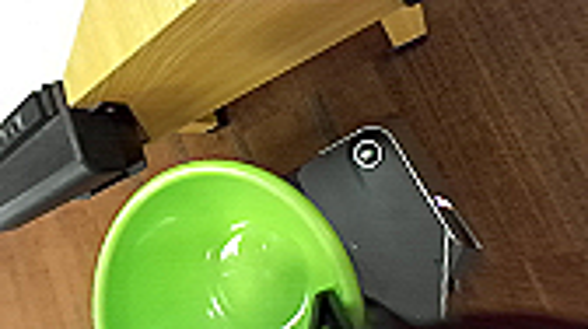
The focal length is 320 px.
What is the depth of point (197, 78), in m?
0.244
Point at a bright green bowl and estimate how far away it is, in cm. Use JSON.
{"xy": [222, 253], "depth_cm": 18.1}
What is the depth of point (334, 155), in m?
0.672
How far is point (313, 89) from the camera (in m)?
0.985
